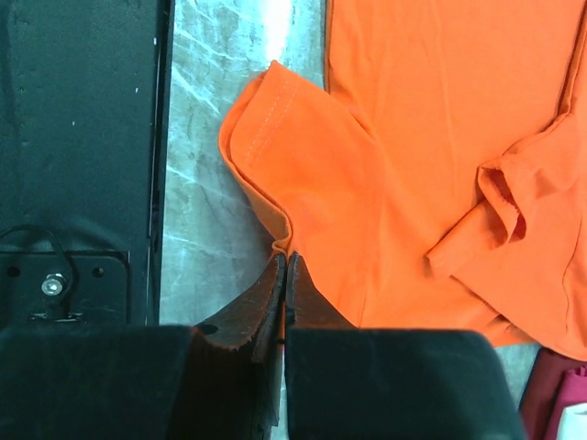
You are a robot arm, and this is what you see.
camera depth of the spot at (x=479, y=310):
0.300 m.
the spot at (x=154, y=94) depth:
0.195 m.
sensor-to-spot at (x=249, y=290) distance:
0.104 m.
